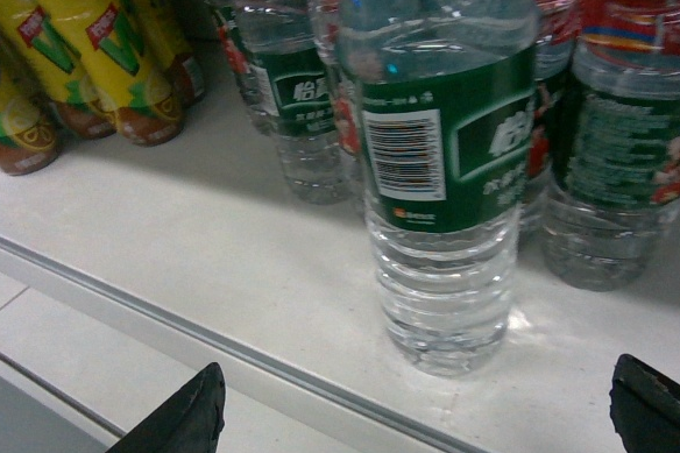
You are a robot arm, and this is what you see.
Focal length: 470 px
I want to know the distance between the gripper fingertips and the bottle seen at x=653, y=70. A rough figure will do.
~16cm.

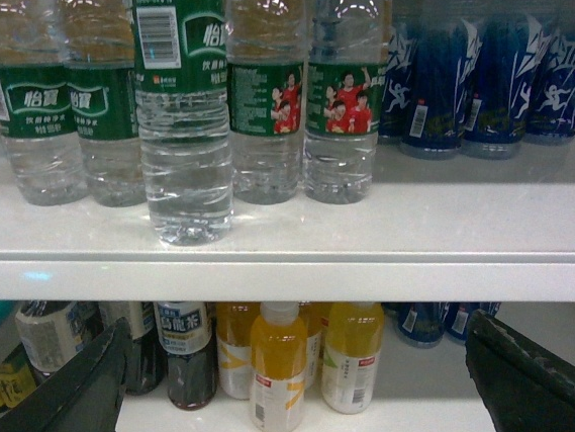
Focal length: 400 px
I want to know the distance between the gripper fingertips and the bottle seen at x=14, y=22. A rough figure will do.
~32cm.

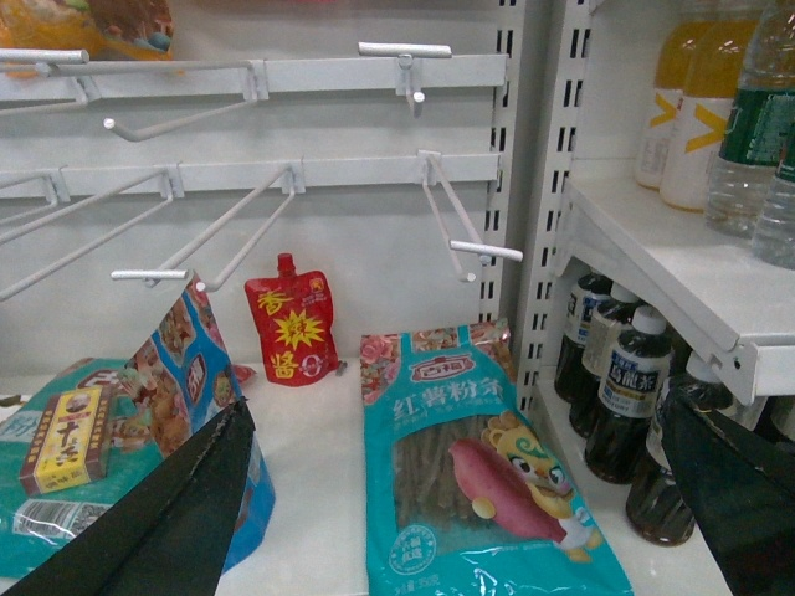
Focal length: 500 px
I want to know the distance between the gripper fingertips and the teal snack bag seen at x=476, y=512. A rough figure will do.
~35cm.

